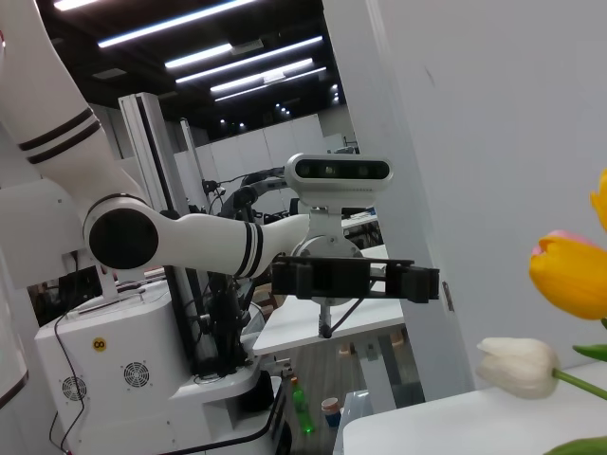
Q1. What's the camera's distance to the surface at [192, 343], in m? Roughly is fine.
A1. 1.62 m

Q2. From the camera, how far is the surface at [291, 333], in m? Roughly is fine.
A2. 1.63 m

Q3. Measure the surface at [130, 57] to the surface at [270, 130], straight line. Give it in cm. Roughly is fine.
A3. 156 cm

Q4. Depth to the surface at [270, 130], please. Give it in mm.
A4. 6048 mm

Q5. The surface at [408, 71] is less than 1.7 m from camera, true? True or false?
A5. true

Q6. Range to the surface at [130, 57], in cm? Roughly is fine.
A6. 518 cm

